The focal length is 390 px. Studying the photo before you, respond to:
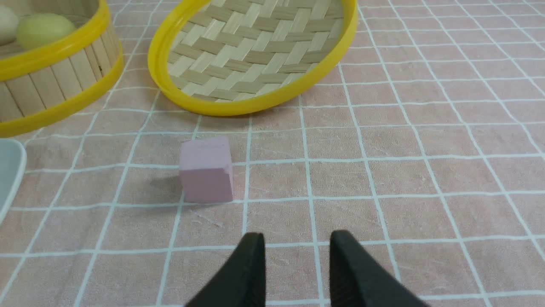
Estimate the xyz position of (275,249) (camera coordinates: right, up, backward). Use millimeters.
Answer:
(-3, -58, -254)

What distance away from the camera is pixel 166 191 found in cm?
29.6

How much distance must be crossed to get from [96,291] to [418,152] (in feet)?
0.84

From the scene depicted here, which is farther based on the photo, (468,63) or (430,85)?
(468,63)

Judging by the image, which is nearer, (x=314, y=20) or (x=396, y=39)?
(x=314, y=20)

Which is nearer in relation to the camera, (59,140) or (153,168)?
(153,168)

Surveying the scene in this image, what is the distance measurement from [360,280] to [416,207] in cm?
20.9

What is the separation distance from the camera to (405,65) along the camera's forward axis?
428mm

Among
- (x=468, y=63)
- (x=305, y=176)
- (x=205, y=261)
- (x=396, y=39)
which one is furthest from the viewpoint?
(x=396, y=39)

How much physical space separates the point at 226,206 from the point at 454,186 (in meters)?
0.17

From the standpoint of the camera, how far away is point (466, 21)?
51.0 cm

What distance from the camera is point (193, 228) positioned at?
26.9 centimetres

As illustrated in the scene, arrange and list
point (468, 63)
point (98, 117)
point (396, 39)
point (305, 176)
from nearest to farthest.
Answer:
point (305, 176) → point (98, 117) → point (468, 63) → point (396, 39)

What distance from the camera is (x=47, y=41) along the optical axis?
0.40 meters

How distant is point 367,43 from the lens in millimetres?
473

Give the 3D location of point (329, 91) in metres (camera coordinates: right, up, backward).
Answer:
(0.050, 0.071, -0.395)

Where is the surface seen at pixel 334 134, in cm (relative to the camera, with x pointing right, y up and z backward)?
(4.8, 2.3, -34.1)

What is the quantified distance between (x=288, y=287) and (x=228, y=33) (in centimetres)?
31.2

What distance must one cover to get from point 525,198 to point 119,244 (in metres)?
0.29

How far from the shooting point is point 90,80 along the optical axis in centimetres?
38.1

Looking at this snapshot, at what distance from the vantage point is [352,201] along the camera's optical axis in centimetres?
28.3

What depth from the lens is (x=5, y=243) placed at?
265 mm

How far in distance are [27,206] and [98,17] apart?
0.651 ft
